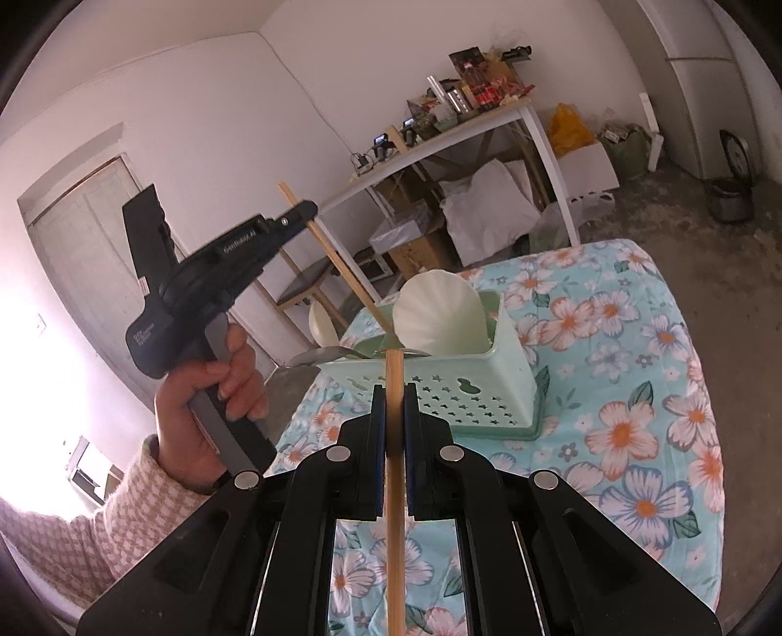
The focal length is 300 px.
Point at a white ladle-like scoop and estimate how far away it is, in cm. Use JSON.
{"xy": [439, 313], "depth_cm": 19.6}
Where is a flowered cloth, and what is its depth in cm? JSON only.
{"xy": [635, 391], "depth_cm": 20.1}
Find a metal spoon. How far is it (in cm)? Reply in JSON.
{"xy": [322, 355], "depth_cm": 26.6}
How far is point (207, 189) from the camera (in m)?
1.433
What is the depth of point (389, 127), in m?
1.195
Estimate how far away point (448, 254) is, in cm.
158.2
